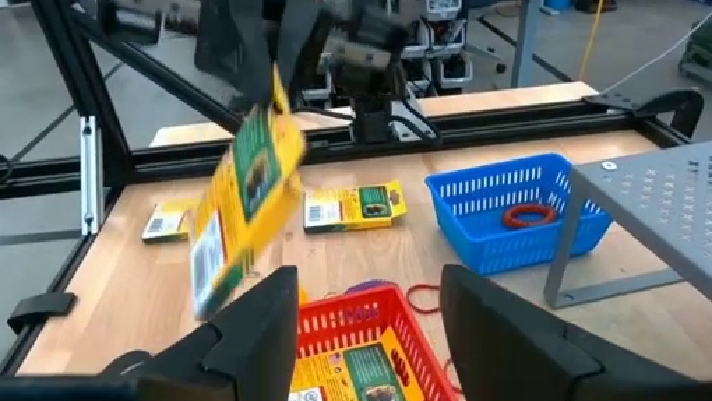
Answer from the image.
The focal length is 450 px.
In this picture, the yellow packet located at [242, 197] is left of the gripper or right?
=> Going by the photo, left.
The yellow packet located at [242, 197]: still ahead of the fingertips after they advance 2 inches in the direction they face?
=> Yep
